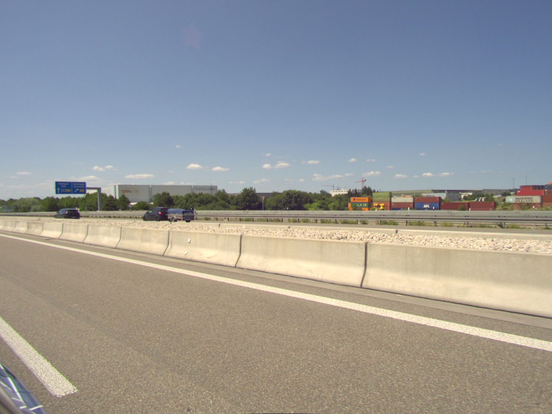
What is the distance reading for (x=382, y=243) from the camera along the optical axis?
617cm

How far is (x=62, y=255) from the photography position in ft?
37.8

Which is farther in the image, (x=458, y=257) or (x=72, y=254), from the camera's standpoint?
(x=72, y=254)

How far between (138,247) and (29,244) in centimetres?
718

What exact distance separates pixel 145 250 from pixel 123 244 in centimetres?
174

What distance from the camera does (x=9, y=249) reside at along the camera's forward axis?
13.8 metres

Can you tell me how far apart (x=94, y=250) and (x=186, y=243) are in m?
4.79

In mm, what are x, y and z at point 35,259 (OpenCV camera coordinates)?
(-7375, 1557, 10666)

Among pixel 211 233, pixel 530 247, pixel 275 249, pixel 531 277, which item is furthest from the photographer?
pixel 211 233

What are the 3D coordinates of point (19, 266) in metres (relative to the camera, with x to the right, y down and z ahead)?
(-6.94, 1.56, 9.44)

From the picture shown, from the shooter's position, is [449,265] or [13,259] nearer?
[449,265]

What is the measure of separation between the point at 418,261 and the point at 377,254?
0.72 meters

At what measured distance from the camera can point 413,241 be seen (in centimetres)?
666

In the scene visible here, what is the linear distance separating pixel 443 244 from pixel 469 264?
0.53 m

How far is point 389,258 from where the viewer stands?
6.02 m

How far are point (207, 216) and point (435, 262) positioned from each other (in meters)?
27.8

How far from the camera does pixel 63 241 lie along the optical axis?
16.8 meters

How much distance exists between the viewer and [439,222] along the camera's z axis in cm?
2576

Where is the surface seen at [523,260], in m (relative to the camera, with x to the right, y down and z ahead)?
(3.45, 0.72, 4.74)

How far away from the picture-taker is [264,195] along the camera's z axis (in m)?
54.1

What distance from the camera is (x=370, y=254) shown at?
250 inches

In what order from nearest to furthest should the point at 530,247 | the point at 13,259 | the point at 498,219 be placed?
the point at 530,247, the point at 13,259, the point at 498,219

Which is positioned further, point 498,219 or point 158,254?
point 498,219
